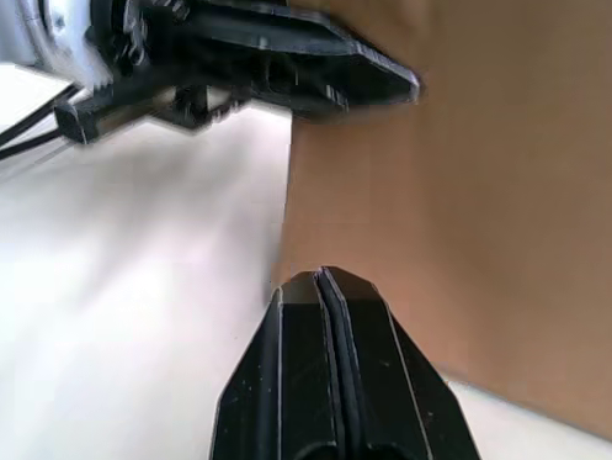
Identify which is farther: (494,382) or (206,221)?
(206,221)

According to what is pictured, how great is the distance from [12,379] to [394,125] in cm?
15.6

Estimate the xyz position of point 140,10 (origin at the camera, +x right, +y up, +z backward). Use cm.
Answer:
(-5.0, 6.6, -14.6)

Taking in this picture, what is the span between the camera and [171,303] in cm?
19.3

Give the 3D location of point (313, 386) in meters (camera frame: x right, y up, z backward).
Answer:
(0.001, -0.019, -0.060)

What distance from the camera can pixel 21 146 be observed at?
252 mm

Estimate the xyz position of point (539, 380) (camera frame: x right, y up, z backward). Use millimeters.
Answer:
(75, -48, -158)

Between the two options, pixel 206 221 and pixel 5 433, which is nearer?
pixel 5 433

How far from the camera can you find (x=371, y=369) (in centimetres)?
6.3

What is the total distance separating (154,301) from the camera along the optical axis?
0.194 metres

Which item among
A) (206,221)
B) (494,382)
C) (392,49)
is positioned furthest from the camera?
(206,221)

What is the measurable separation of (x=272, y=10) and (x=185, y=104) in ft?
0.162

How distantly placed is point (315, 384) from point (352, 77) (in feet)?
0.266

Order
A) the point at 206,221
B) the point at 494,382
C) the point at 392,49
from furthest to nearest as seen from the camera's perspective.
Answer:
the point at 206,221
the point at 494,382
the point at 392,49

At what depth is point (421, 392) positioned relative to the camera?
2.46 inches

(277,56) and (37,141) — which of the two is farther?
(37,141)

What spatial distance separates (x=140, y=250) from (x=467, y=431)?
18.3cm

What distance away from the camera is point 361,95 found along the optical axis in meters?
0.121

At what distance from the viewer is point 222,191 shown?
248mm

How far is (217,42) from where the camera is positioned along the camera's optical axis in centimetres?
13.8

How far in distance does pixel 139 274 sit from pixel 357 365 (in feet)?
0.534

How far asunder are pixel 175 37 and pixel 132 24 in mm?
16

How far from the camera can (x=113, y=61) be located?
157mm
